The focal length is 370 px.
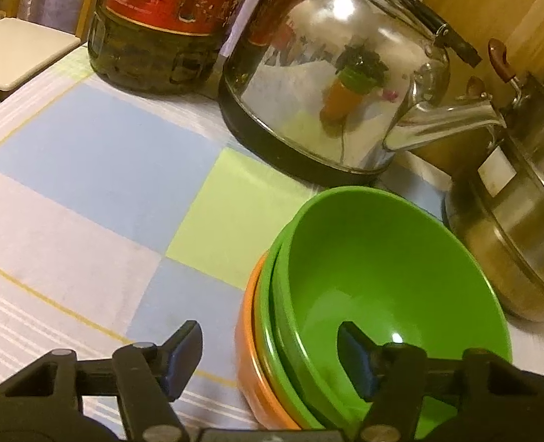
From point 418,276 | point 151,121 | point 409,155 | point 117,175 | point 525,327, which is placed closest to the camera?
point 418,276

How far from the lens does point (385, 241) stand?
0.223 m

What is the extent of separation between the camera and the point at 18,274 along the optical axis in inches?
7.99

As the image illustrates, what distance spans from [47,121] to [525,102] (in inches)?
19.63

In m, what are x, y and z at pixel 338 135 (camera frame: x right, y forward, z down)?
(0.064, 0.353, -0.084)

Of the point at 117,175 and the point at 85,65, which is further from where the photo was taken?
the point at 85,65

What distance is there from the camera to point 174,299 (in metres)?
0.246

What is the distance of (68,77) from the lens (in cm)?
34.3

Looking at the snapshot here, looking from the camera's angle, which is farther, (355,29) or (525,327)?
(525,327)

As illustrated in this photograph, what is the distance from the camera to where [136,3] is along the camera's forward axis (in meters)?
0.291

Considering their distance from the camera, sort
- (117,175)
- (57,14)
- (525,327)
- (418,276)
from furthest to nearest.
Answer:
1. (57,14)
2. (525,327)
3. (117,175)
4. (418,276)

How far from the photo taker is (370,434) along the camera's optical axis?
59 mm

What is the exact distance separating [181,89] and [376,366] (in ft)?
1.205

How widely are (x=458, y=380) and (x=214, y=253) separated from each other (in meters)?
0.223

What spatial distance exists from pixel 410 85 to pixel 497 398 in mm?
317

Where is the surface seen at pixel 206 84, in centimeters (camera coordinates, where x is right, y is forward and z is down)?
(-8.0, 43.0, -16.7)

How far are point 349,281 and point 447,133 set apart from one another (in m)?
0.180

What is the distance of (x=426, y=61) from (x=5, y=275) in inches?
15.22

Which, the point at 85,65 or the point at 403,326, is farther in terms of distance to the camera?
the point at 85,65

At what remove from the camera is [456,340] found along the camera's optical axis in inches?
7.90

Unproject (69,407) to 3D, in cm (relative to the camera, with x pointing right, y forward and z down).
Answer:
(-4.1, 6.0, 3.7)

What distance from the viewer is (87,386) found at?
84 mm

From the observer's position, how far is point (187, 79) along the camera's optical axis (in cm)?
38.1
